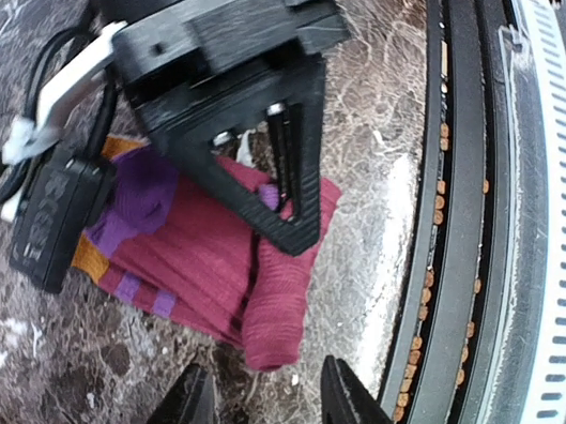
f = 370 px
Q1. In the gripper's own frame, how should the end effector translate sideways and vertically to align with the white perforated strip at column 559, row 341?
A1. right by 16.7 centimetres and down by 5.6 centimetres

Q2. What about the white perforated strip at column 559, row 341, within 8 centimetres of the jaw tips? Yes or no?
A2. no

